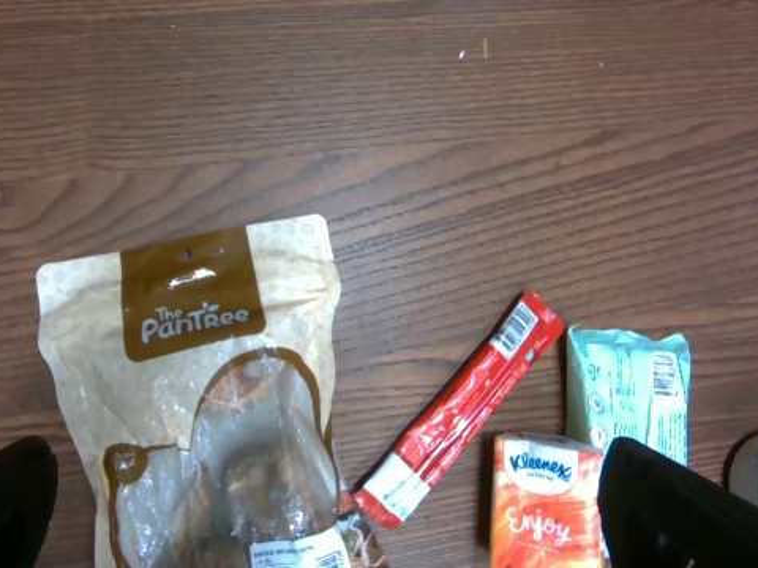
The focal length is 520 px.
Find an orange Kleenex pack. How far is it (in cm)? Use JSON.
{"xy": [548, 505], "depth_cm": 26.5}
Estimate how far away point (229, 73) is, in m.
0.296
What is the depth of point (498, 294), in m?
0.309
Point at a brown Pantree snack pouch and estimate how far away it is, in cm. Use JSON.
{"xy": [209, 393], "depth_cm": 25.5}
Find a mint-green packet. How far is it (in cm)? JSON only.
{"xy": [627, 379], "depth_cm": 29.5}
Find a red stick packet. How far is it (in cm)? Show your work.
Location: (469, 401)
Endpoints: (368, 517), (549, 306)
Apparent span = √((549 - 368)² + (517 - 306)²) = 278 px
Actual span ≈ 16.0 cm
Depth = focal length · actual span / apparent span = 520 · 16.0 / 278 = 29.9 cm
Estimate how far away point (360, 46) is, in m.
0.309
